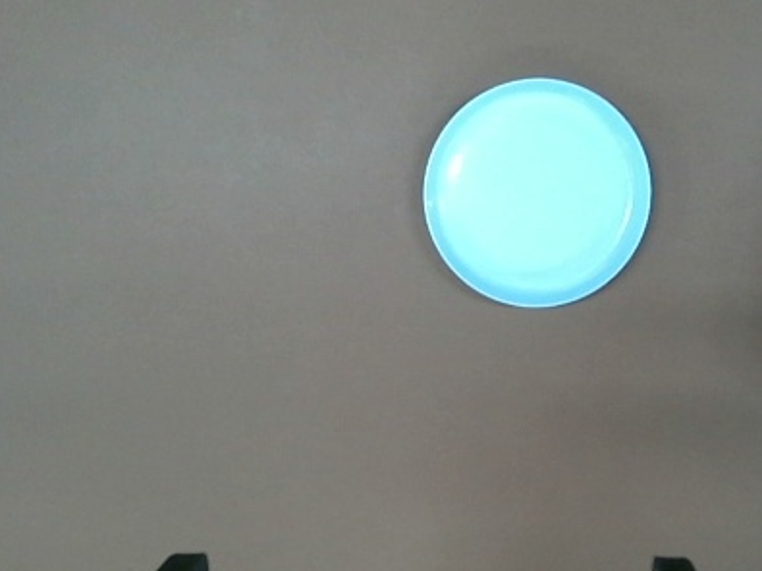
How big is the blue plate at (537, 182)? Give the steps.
True span ~ 18.5 cm
Opposite edges: (537, 80), (537, 307)
Span in pixels = 307 - 80 = 227 px
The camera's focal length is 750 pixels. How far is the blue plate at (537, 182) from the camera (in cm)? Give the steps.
Depth = focal length * true span / span in pixels = 750 * 18.5 / 227 = 61.1 cm
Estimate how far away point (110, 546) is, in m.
0.695
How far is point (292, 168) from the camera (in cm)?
63.7
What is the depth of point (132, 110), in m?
0.635
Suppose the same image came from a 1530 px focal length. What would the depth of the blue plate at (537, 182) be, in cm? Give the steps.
Depth = focal length * true span / span in pixels = 1530 * 18.5 / 227 = 124.7 cm
